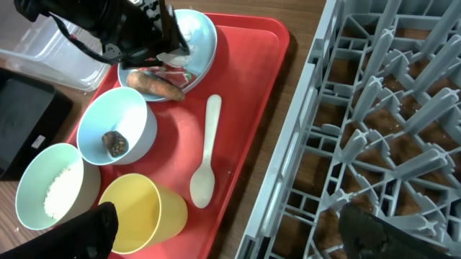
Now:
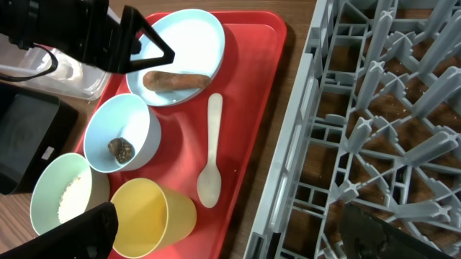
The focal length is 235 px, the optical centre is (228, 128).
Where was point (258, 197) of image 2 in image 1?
[250, 200]
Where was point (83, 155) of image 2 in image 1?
[75, 145]
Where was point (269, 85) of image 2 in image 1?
[268, 91]
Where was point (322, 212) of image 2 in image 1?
[312, 219]
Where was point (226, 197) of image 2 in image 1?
[218, 198]
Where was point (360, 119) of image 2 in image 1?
[356, 131]
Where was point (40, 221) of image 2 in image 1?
[25, 211]
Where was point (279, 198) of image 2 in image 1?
[273, 202]
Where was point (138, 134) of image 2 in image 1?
[134, 129]
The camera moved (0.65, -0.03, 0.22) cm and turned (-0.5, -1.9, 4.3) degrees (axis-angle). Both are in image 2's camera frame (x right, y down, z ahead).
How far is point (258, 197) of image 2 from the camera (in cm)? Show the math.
Match in image 1: (250, 200)
Lens distortion: small
With the camera's turn undone = (250, 200) rotated by (0.5, 1.9, -4.3) degrees = (263, 196)
Parallax in x = 263 - 258 = 5 px, too small to triangulate
Depth: about 27.9 cm
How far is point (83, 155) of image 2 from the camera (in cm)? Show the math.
Match in image 1: (75, 145)
Lens distortion: small
With the camera's turn undone = (75, 145) rotated by (0.5, 1.9, -4.3) degrees = (88, 154)
Parallax in x = 88 - 83 = 5 px, too small to triangulate
Depth: about 39.9 cm
